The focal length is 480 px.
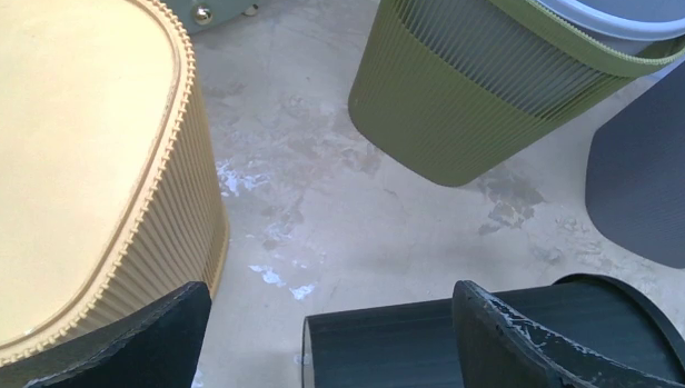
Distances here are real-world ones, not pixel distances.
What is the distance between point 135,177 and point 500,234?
1.594 feet

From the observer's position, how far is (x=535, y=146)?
2.180 feet

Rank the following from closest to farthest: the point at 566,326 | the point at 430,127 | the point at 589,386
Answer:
the point at 589,386, the point at 566,326, the point at 430,127

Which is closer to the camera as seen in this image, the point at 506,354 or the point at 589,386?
the point at 589,386

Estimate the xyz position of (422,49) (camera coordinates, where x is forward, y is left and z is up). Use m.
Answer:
(0.428, -0.071, 0.128)

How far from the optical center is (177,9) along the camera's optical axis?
526mm

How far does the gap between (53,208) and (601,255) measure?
0.64m

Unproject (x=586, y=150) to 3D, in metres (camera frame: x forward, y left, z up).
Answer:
(0.685, -0.355, 0.063)

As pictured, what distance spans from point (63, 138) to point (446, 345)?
0.883 feet

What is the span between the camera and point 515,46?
0.36m

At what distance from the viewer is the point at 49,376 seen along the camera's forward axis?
73 mm

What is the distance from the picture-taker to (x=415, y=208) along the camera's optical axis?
1.916 ft

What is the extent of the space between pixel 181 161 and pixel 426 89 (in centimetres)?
28.0

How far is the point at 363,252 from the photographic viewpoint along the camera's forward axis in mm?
547

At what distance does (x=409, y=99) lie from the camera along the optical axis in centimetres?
49.1

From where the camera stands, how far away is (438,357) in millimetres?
333

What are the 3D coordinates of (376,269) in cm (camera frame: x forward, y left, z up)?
(54.5, -3.9, -8.6)

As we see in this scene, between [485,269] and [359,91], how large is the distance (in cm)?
26.1

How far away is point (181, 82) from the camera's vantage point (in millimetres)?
240

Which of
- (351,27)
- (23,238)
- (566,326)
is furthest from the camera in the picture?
(351,27)

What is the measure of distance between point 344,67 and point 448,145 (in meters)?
0.20

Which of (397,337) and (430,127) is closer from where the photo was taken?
(397,337)

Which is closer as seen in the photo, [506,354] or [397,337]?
[506,354]
